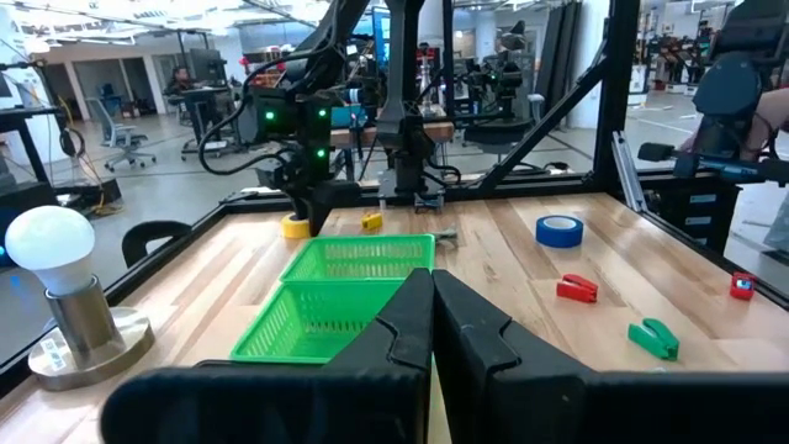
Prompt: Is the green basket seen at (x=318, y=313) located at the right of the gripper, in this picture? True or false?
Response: False.

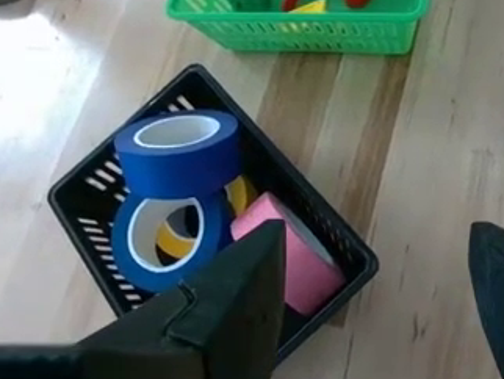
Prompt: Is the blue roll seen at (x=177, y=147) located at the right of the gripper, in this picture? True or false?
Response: False.

